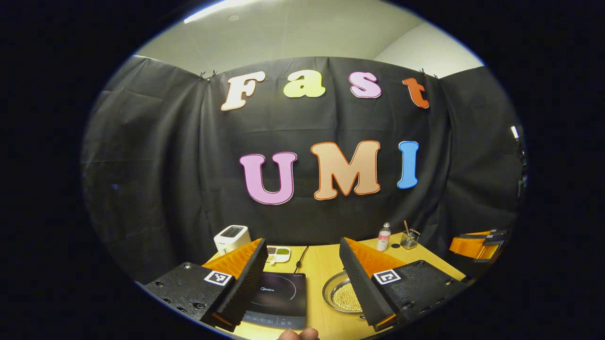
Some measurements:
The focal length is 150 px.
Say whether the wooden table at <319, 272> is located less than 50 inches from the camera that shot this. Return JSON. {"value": true}
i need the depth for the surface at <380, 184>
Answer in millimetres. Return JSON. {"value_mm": 686}
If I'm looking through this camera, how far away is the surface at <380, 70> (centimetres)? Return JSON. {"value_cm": 60.7}
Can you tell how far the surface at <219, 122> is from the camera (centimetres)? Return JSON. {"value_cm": 72.0}
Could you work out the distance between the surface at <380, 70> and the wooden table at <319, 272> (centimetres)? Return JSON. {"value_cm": 123.7}
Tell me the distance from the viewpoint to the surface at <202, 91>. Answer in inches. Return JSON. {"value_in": 28.6}
